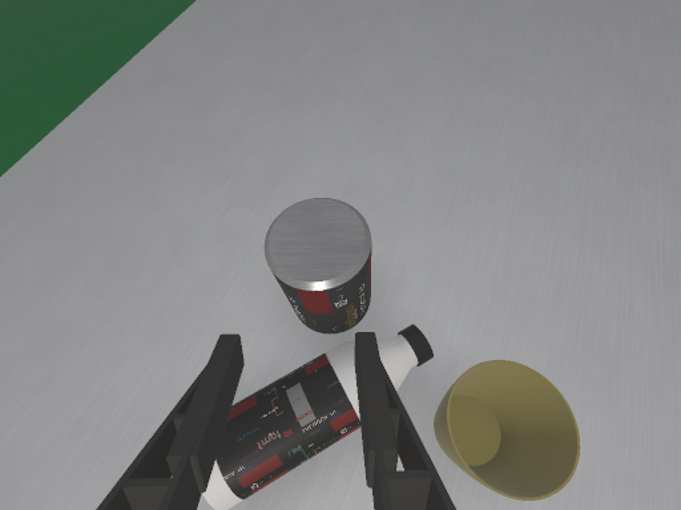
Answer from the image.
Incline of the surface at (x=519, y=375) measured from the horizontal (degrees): 87
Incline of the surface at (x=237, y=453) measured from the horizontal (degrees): 11
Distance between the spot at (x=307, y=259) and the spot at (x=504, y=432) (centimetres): 19.7
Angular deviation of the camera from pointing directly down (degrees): 29
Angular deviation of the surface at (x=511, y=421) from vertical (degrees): 6
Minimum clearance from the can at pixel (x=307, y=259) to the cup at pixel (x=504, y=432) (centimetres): 8.5
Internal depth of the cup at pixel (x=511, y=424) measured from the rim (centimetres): 9.3
